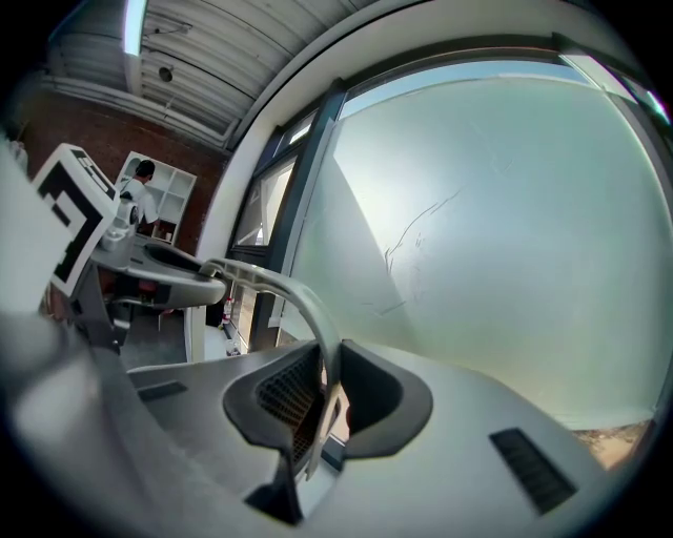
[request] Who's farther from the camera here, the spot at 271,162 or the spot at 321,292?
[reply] the spot at 271,162
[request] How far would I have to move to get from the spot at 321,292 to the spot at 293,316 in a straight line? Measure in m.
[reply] 0.195m
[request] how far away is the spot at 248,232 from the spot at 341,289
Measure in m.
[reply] 1.190m
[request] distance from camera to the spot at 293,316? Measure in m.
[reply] 0.679m
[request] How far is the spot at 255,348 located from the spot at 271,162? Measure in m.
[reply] 1.332m
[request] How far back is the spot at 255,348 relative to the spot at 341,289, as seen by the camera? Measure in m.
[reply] 0.103m
